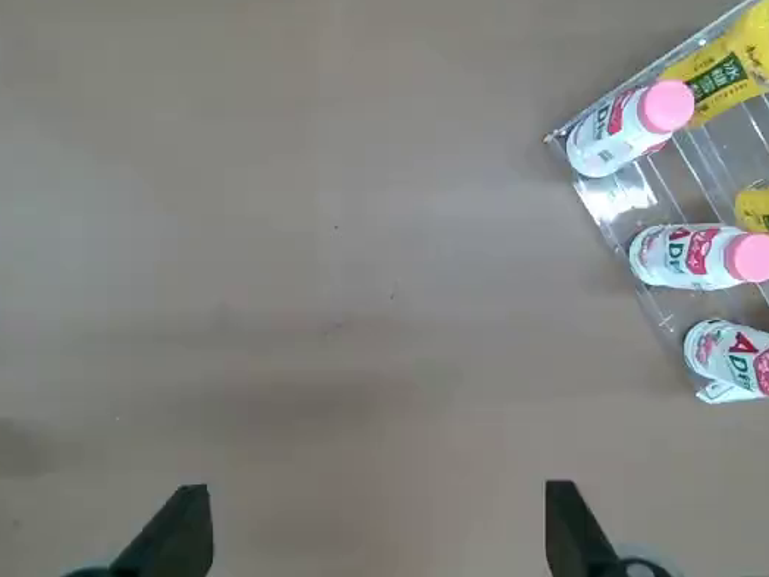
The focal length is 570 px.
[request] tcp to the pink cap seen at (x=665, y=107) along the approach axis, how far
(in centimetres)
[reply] Roughly 30.3 centimetres.
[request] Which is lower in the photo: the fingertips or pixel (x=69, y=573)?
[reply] Pixel (x=69, y=573).
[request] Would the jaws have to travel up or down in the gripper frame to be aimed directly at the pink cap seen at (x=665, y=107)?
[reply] Up.
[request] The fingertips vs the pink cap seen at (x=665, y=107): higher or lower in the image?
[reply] Lower.
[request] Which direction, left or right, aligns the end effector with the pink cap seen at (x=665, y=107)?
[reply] Right.
